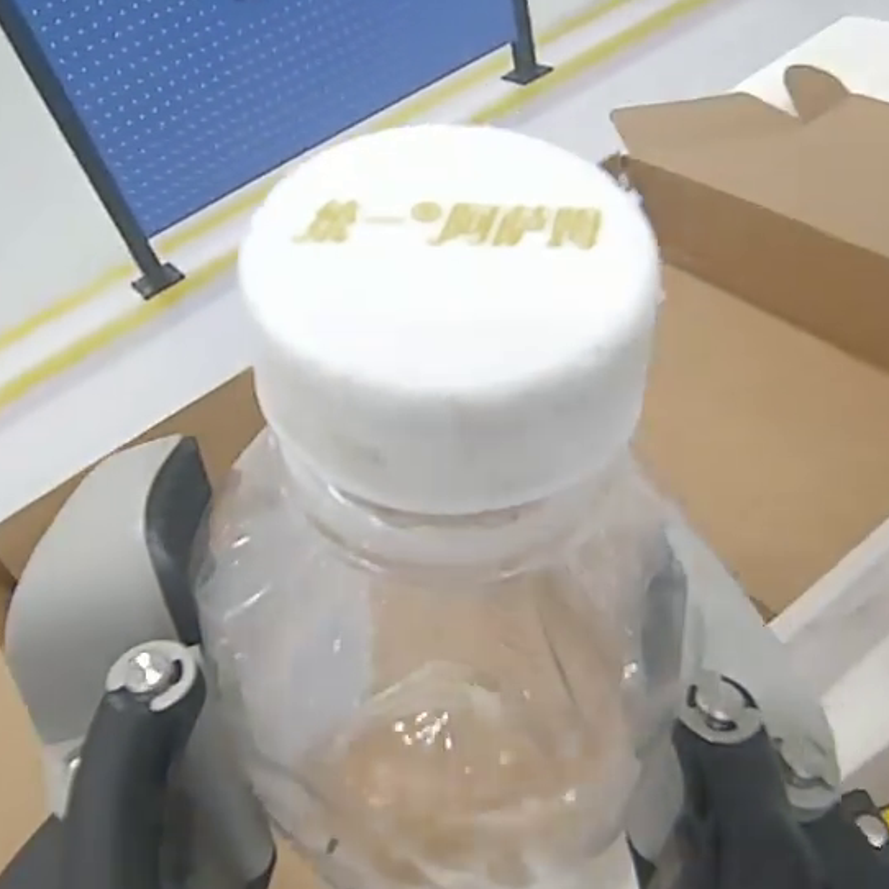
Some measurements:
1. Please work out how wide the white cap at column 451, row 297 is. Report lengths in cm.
Somewhere near 3.4 cm.
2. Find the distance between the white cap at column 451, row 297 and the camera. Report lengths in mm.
I'd say 66 mm.
